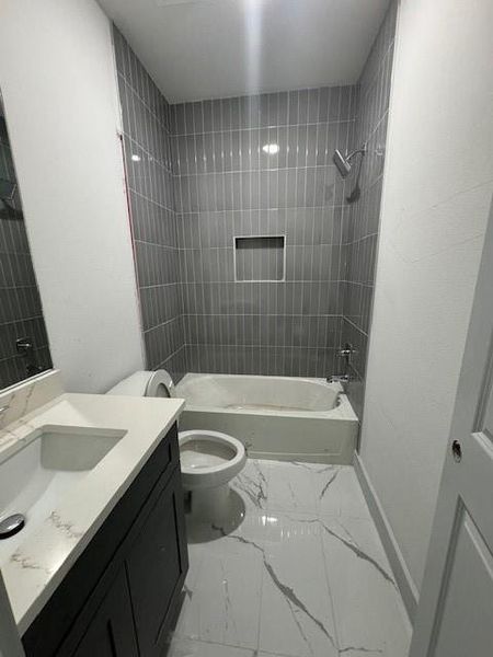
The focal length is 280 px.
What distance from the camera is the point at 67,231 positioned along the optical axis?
121 centimetres

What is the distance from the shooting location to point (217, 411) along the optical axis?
2.04 m

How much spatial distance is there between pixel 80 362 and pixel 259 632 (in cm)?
130

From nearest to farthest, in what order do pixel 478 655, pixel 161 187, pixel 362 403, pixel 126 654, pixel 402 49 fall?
1. pixel 478 655
2. pixel 126 654
3. pixel 402 49
4. pixel 362 403
5. pixel 161 187

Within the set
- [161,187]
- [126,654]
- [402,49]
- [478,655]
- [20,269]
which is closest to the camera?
[478,655]

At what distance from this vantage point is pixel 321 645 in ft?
3.39

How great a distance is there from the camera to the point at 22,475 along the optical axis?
84cm

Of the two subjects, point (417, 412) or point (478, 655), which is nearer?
point (478, 655)

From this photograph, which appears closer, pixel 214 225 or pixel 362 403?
pixel 362 403

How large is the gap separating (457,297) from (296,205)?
5.45 feet

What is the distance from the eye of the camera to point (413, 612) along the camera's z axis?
1072mm

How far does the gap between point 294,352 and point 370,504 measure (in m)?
1.25

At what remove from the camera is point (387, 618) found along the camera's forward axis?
111cm

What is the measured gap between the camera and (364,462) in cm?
175

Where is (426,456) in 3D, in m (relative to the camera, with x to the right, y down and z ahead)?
(0.66, 0.47, 1.03)

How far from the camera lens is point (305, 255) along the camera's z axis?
2328 mm

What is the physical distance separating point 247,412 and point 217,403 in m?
0.63

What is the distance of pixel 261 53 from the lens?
168cm

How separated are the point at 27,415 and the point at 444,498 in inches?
51.8

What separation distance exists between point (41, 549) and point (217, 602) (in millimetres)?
1019

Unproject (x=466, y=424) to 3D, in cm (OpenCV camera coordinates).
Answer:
(51, 22, 65)

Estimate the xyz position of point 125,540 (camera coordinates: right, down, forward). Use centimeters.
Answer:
(-31, 54, 71)

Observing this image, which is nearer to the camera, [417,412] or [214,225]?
[417,412]
